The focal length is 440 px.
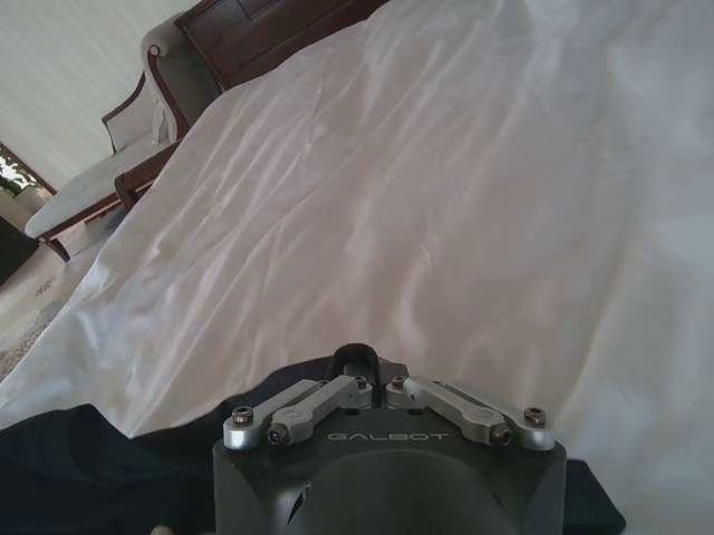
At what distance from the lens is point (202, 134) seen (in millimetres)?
1120

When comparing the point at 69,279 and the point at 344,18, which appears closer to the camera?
the point at 344,18

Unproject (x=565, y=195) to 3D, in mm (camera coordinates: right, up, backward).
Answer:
(174, 62, -353)

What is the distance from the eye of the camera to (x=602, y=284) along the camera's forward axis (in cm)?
28.7

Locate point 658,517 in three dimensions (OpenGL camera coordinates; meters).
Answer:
(0.139, -0.112, -0.196)

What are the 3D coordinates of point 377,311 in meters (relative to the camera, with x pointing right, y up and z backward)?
(0.022, -0.034, -0.365)

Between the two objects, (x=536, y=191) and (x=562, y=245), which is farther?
(x=536, y=191)

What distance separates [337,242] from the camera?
46.2 cm

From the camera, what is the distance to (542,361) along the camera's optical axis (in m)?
0.271

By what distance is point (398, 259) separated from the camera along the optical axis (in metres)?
0.396

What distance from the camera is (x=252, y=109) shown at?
104.1 centimetres

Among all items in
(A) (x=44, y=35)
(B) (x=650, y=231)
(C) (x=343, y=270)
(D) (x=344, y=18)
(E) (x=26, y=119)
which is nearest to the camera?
(B) (x=650, y=231)

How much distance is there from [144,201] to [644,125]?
88.6cm

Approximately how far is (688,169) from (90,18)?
3.678 metres

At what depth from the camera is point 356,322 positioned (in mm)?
368

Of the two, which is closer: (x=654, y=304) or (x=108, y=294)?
(x=654, y=304)

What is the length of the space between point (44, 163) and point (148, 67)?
1907 millimetres

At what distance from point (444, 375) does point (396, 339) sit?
5.2cm

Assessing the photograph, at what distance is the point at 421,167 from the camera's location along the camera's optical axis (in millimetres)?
481

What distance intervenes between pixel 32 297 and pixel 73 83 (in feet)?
5.325

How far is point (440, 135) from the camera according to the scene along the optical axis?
0.509 m

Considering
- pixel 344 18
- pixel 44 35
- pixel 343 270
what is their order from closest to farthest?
pixel 343 270 → pixel 344 18 → pixel 44 35

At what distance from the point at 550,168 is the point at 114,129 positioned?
3.713 metres
